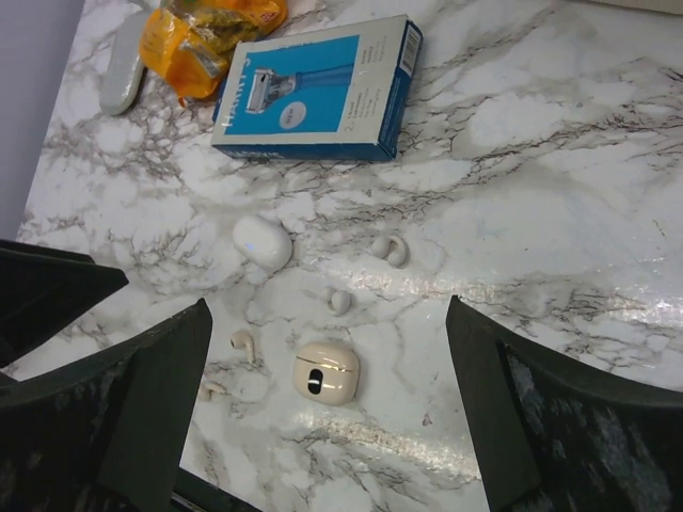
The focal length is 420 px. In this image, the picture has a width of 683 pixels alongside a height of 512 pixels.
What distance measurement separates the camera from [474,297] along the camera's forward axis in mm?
295

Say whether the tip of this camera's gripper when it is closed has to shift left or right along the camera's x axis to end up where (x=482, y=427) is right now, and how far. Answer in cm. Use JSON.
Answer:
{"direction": "right", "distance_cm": 4.4}

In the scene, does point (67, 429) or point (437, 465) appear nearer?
point (67, 429)

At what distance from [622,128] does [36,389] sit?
1.071 ft

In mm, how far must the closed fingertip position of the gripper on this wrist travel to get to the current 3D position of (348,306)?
190

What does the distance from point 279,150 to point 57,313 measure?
218mm

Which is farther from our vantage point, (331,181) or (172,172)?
(172,172)

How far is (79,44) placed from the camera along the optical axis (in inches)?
26.97

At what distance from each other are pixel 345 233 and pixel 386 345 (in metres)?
0.101

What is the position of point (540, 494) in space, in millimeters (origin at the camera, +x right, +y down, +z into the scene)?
(38, 46, 81)

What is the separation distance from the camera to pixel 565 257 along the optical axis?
27.2 centimetres

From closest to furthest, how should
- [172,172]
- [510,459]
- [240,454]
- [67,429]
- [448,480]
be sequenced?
[67,429], [510,459], [448,480], [240,454], [172,172]

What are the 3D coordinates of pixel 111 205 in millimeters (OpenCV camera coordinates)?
(-302, -69, 540)

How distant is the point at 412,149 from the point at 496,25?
4.61 inches

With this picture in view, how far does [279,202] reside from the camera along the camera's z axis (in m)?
0.401

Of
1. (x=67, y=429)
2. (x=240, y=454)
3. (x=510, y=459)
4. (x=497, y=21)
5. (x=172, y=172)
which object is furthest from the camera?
(x=172, y=172)

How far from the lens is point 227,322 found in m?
0.402

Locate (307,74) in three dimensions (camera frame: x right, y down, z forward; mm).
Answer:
(-33, -167, 378)

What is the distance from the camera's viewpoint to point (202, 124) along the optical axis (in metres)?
0.483

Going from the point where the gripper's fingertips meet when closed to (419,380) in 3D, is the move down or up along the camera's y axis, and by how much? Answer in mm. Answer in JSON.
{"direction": "down", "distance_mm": 68}

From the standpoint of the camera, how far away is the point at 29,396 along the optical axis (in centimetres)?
7.3

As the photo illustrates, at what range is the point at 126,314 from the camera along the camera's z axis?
1.574 ft

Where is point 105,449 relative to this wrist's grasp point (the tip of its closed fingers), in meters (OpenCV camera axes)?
(-0.043, 0.020, -0.064)

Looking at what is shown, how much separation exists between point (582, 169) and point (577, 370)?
0.779 feet

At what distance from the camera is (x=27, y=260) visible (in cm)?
24.6

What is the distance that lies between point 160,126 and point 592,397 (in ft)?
1.846
